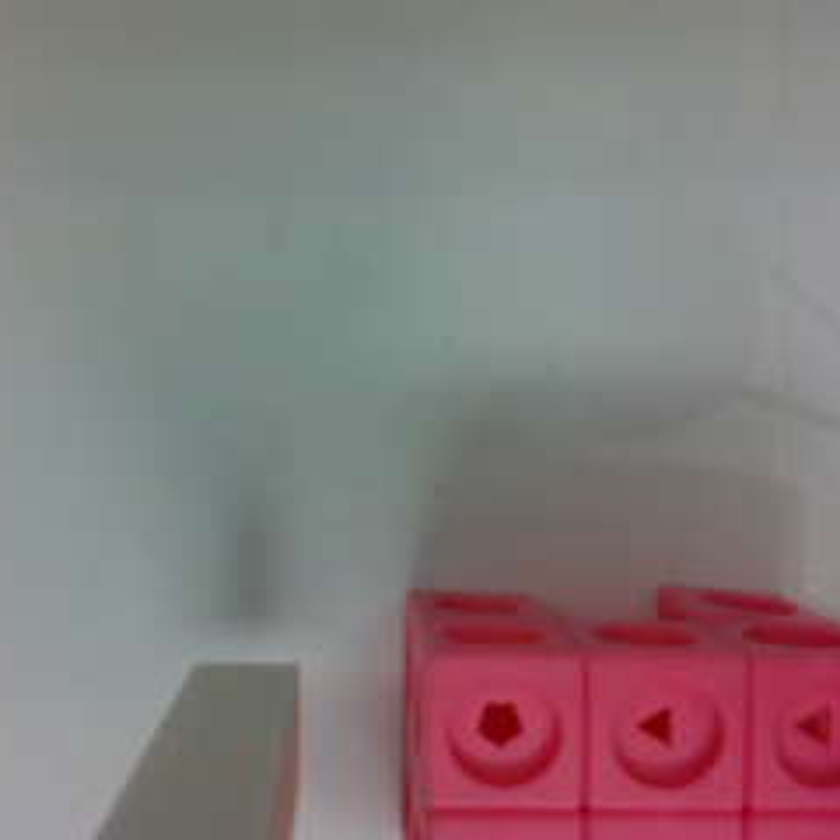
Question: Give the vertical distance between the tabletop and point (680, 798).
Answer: Point (680, 798) is 3.8 cm above the tabletop.

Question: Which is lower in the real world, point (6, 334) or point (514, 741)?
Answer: The one that's lower is point (6, 334).

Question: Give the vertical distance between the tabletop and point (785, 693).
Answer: Relative to the tabletop, the height of point (785, 693) is 3.7 cm.

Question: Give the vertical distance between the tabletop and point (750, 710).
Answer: Relative to the tabletop, the height of point (750, 710) is 3.6 cm.

